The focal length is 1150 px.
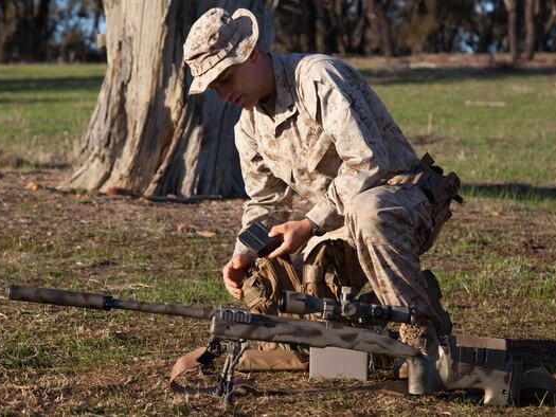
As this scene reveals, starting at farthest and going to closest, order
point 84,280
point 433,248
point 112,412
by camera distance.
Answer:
point 433,248, point 84,280, point 112,412

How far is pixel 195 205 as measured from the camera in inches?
395

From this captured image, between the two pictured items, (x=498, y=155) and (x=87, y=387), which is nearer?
(x=87, y=387)

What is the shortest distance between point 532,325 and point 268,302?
6.12 ft

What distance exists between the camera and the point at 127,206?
32.1 feet

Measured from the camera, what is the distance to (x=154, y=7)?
997cm

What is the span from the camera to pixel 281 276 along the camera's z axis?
17.2ft

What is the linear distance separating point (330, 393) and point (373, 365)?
0.43 m

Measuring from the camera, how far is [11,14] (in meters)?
61.4

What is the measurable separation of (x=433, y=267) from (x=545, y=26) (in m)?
59.4

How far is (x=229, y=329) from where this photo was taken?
175 inches

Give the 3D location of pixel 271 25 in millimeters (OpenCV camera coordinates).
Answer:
(-57, -1642, 10321)

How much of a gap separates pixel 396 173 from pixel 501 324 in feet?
5.33

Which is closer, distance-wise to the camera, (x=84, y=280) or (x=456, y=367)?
(x=456, y=367)

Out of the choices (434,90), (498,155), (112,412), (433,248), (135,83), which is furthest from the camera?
(434,90)

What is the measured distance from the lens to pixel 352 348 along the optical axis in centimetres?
462

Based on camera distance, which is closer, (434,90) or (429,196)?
(429,196)

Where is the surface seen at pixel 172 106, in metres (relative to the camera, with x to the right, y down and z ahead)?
(-0.94, -0.90, 10.14)

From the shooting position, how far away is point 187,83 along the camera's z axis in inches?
395

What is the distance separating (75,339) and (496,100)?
22207mm

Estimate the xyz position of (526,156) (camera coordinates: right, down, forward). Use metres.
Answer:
(3.28, -0.69, 15.18)

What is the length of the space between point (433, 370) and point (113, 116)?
6.15 meters

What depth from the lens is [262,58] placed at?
16.1 ft
